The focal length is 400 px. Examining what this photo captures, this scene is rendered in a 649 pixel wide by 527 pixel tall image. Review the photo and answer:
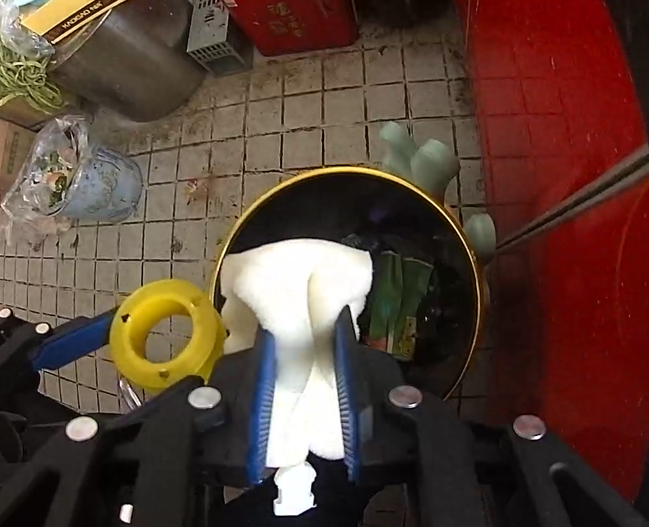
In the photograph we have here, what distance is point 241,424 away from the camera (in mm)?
78

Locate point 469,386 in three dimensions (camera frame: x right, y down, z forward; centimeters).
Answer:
(29.7, 25.6, 76.4)

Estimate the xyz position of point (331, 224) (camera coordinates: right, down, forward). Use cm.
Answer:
(0.8, -4.1, 42.6)

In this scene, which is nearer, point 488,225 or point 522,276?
point 488,225

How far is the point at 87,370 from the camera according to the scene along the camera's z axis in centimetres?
106.7

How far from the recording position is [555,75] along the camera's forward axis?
9.42 inches

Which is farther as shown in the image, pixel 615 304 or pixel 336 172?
pixel 336 172

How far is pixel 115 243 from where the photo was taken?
1056 mm

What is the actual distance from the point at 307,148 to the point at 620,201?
0.817 m

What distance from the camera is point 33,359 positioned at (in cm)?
15.3

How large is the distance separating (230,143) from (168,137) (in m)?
0.209

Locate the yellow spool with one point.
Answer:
[164,338]

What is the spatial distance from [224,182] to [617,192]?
913 millimetres

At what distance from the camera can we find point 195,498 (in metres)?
0.057

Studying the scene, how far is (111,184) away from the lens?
90.3 cm

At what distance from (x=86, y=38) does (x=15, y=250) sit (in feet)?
3.271

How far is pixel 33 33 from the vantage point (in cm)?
58.1

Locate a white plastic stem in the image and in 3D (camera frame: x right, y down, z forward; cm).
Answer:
(300,286), at (-0.7, 0.7, 12.2)

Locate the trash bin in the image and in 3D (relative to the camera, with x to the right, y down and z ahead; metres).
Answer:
(459, 241), at (0.115, -0.017, 0.330)
